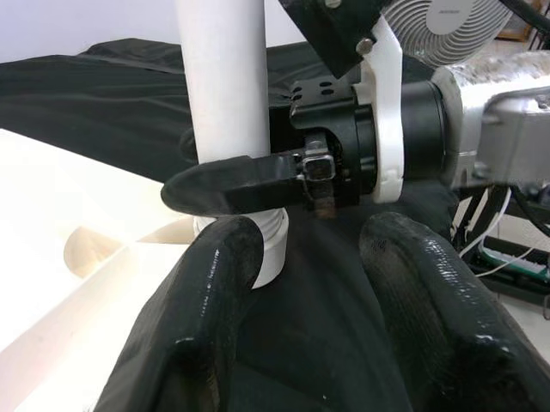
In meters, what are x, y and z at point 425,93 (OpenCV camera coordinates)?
(0.062, -0.047, 0.146)

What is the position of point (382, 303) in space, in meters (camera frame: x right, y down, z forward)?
(0.025, 0.024, 0.084)

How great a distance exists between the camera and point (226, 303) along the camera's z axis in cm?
6.6

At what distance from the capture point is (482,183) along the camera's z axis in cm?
15.1

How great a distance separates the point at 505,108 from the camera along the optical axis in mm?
132

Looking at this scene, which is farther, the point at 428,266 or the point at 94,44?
the point at 94,44

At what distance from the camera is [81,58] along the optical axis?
0.573 metres

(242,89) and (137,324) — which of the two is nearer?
(137,324)

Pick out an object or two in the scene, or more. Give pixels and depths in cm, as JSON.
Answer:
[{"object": "table leg", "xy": [223, 85], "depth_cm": 14.4}]

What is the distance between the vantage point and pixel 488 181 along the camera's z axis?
150 mm

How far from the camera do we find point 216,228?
0.088m

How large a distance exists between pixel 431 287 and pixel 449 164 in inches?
3.98

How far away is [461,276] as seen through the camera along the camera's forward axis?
64 mm

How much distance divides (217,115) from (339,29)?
60 mm

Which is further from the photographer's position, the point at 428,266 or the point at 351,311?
the point at 351,311

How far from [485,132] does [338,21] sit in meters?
0.074

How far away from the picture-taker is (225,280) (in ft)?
0.226

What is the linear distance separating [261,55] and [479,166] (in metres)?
0.103
